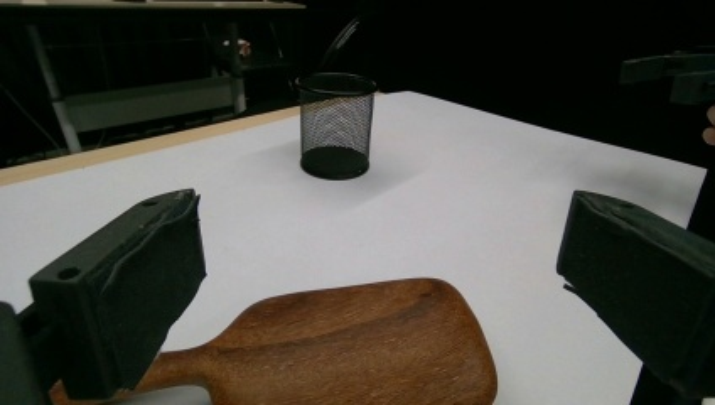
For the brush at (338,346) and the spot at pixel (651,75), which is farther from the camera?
the spot at pixel (651,75)

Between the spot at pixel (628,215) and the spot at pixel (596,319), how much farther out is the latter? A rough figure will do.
7 inches

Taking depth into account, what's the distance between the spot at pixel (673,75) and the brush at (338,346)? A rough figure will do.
17 inches

